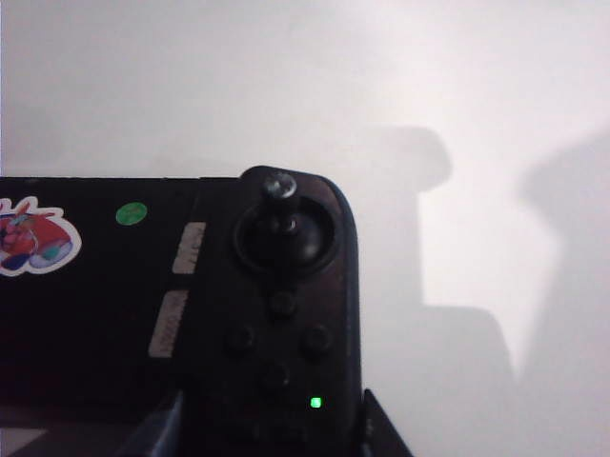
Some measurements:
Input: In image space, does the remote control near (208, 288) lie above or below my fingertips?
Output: The remote control near (208, 288) appears above the fingertips in the image.
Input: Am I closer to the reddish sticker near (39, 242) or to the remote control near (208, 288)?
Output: It's the remote control.
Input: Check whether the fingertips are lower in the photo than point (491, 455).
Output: No.
